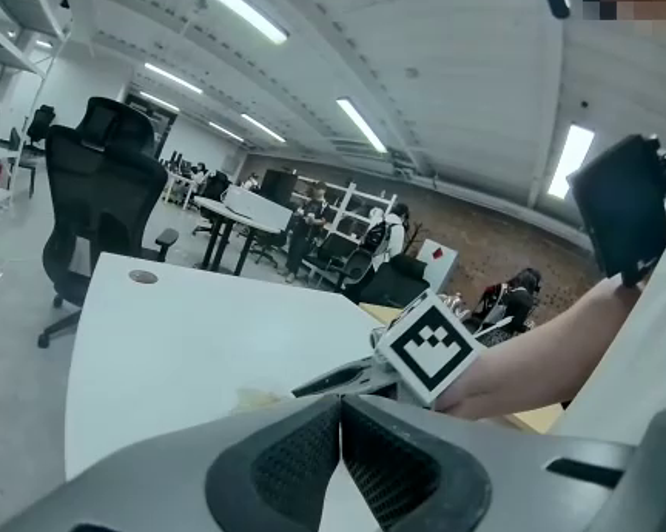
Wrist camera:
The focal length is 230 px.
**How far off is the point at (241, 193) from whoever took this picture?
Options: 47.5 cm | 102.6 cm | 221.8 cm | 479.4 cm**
221.8 cm

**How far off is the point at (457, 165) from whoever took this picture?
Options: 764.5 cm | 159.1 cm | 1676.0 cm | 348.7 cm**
348.7 cm

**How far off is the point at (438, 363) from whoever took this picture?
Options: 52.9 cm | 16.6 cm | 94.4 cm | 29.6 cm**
16.6 cm

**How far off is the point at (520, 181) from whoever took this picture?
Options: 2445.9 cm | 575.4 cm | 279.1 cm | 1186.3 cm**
279.1 cm

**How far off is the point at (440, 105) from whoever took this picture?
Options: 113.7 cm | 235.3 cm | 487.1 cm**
235.3 cm

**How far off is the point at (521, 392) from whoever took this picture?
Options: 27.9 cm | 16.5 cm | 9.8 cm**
16.5 cm

